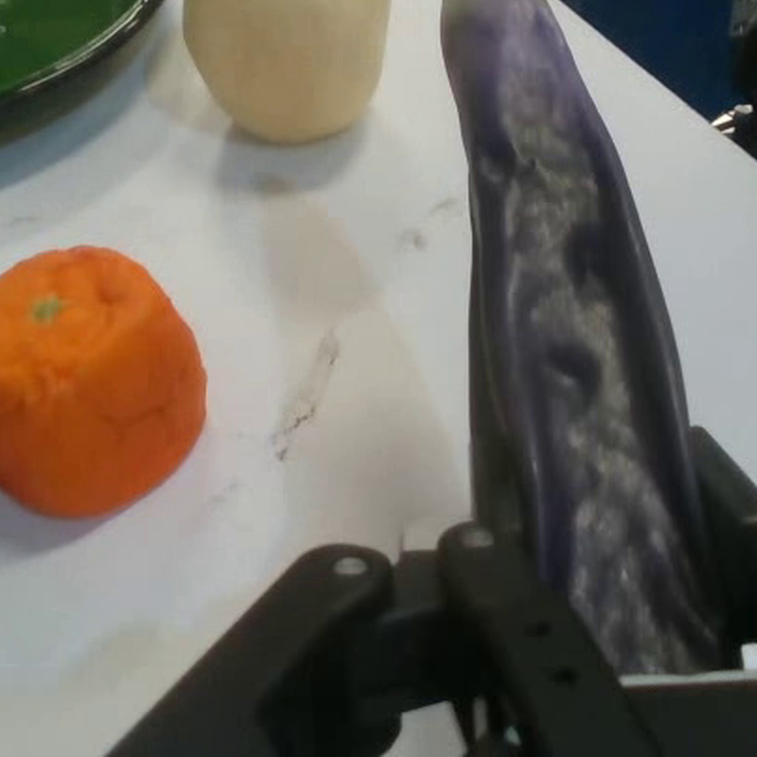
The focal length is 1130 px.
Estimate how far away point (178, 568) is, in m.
0.288
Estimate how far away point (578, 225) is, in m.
0.183
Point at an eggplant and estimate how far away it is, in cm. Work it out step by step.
Position in the image: (581, 458)
Edges: (471, 315), (658, 283)
Span in pixels = √((658 − 471)² + (315 − 283)²) = 190 px
True span ≈ 3.0 cm
Distance from the camera = focal length × true span ÷ span in pixels = 1130 × 3.0 ÷ 190 = 17.8 cm
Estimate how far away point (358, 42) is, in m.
0.379
